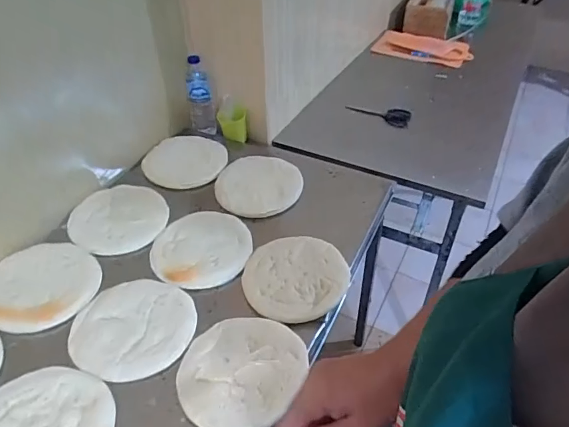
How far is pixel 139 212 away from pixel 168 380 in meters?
0.412

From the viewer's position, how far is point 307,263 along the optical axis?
2.776 ft

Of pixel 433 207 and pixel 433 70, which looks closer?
pixel 433 207

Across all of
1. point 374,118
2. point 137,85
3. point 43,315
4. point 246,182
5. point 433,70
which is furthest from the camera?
point 433,70

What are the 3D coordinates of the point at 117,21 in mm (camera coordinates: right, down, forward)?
(-371, -427, 992)

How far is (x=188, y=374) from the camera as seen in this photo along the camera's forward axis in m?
0.690

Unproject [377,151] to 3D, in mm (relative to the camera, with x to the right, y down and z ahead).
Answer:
(345, -228, 1606)

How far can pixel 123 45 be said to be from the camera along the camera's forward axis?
42.28 inches

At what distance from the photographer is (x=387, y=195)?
102.6cm

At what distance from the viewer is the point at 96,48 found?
1051 millimetres

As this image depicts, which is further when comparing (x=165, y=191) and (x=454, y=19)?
(x=454, y=19)

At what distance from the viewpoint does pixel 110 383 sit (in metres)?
0.684

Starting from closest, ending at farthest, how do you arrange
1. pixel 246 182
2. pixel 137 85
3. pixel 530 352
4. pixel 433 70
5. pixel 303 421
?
1. pixel 530 352
2. pixel 303 421
3. pixel 246 182
4. pixel 137 85
5. pixel 433 70

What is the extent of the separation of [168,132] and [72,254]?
0.610 m

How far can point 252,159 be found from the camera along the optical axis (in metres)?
1.095

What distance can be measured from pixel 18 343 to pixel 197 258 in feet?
1.059

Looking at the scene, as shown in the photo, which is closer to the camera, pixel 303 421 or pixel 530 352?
pixel 530 352

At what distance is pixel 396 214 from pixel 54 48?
94.9 centimetres

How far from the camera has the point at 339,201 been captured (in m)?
1.019

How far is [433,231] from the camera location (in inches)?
49.72

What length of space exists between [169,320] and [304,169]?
487 millimetres

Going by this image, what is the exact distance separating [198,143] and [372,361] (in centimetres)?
83.4

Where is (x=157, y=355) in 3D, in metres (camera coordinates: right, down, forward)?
(-0.204, 0.230, 0.717)
